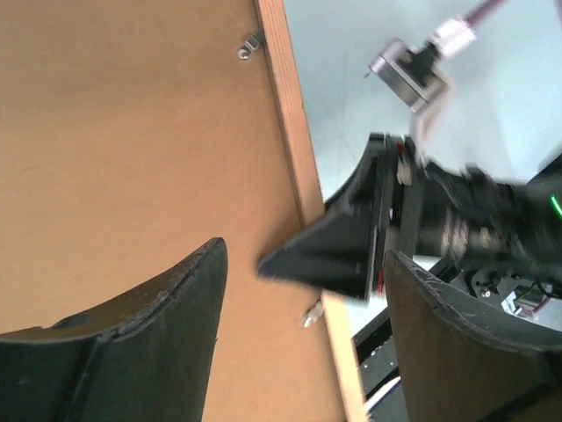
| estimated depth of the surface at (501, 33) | 49 cm. |
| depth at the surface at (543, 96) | 53 cm. |
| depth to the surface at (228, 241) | 26 cm. |
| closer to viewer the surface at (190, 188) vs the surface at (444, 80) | The surface at (444, 80). |
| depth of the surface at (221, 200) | 26 cm. |
